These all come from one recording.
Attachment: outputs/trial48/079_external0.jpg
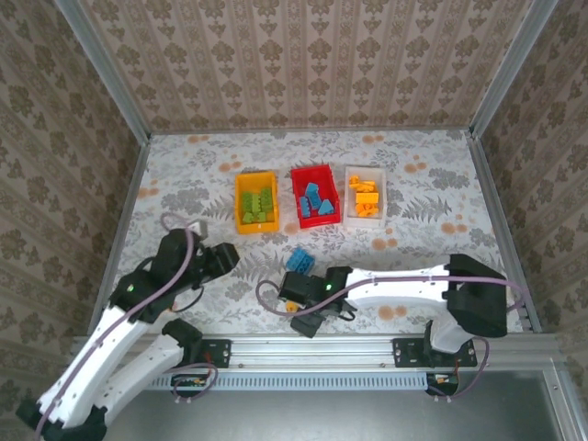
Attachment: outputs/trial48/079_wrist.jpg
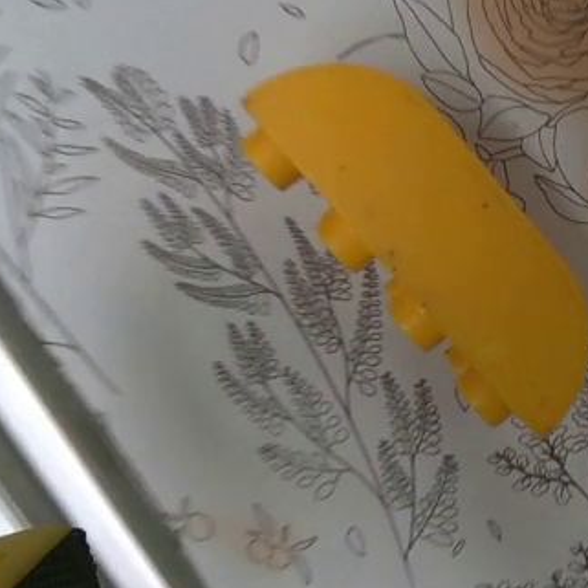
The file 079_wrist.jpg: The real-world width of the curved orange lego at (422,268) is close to 19 mm.
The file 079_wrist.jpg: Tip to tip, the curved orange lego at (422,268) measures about 60 mm.
